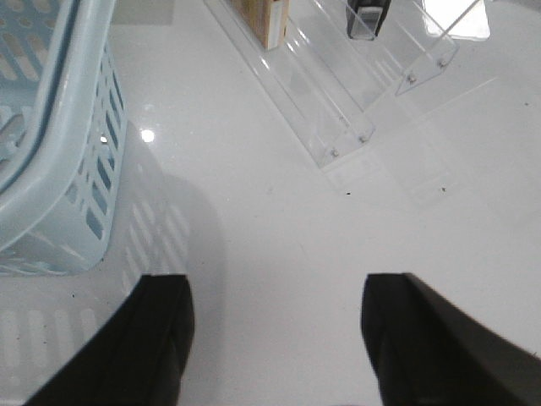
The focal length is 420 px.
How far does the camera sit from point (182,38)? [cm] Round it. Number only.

43

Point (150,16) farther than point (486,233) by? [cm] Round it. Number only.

8

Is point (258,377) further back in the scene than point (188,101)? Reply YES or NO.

NO

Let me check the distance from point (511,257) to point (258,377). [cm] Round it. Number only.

24

